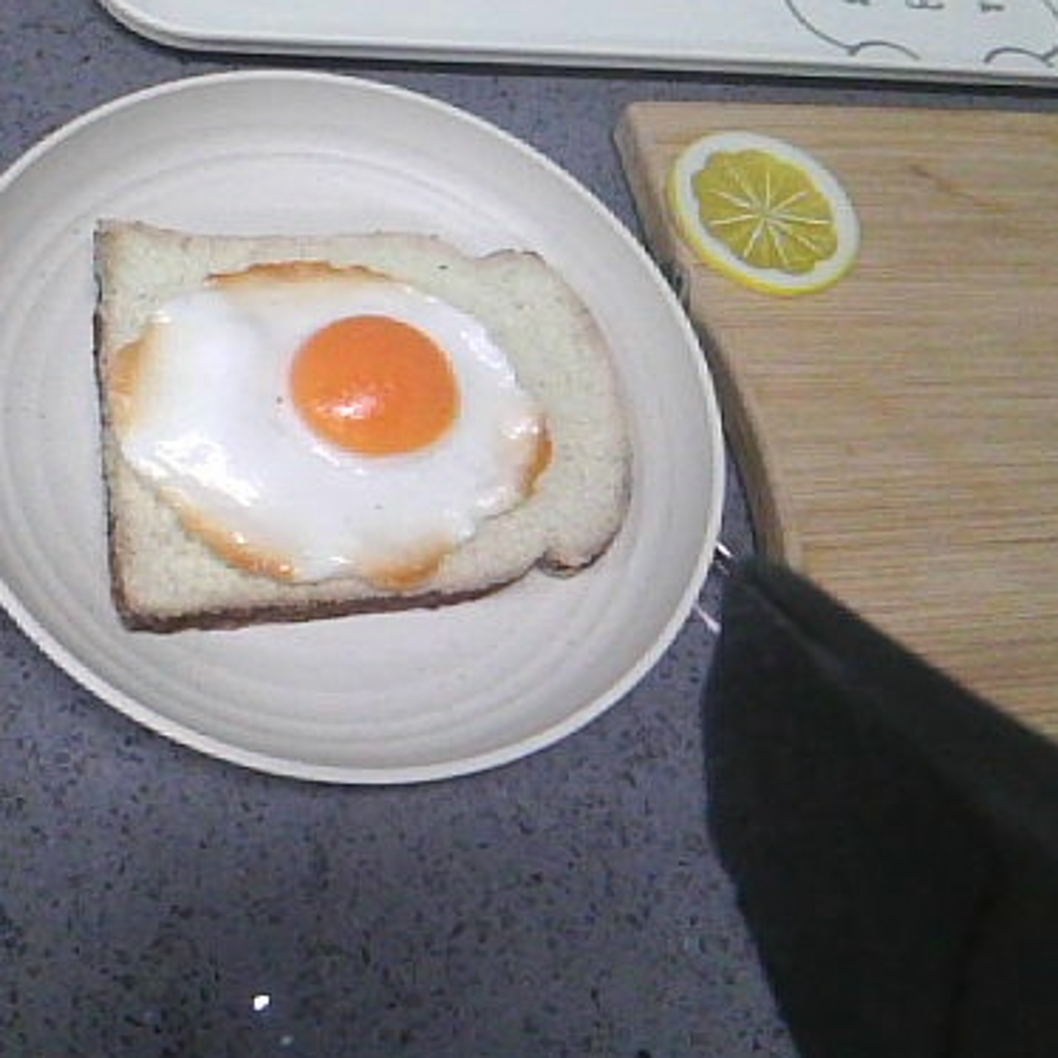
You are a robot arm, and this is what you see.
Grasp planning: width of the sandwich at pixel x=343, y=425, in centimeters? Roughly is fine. 13 centimeters
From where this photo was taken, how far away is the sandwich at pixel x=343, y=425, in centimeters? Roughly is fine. 33 centimeters
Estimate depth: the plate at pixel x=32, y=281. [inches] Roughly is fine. 14 inches
